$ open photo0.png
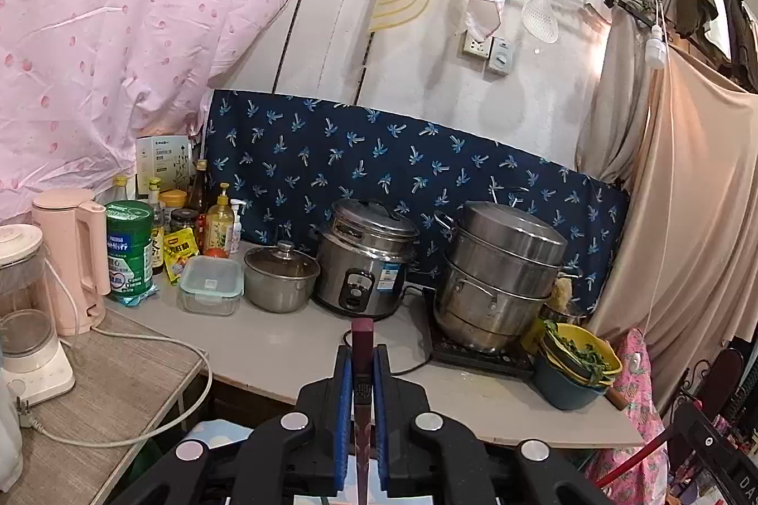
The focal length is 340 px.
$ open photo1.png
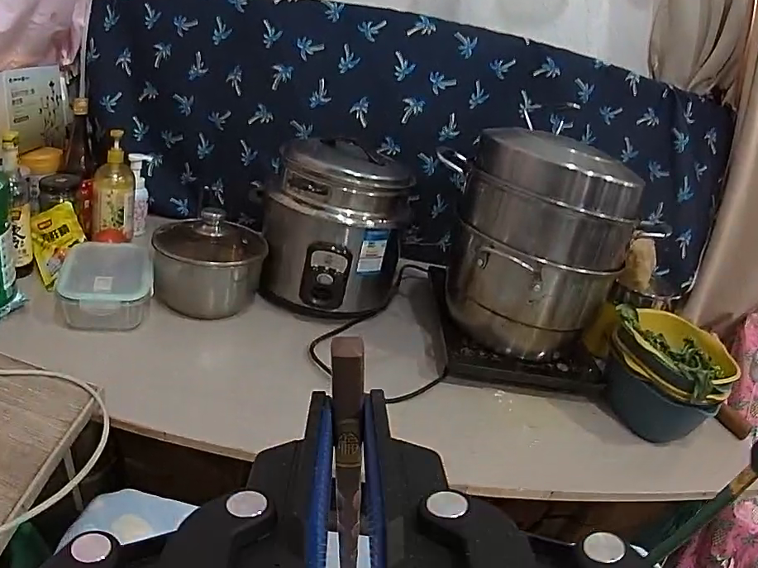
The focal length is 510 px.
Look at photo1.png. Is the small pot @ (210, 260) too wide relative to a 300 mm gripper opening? no
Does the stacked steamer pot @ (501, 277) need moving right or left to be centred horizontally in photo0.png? left
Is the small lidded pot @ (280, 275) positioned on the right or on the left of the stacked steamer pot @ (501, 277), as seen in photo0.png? left
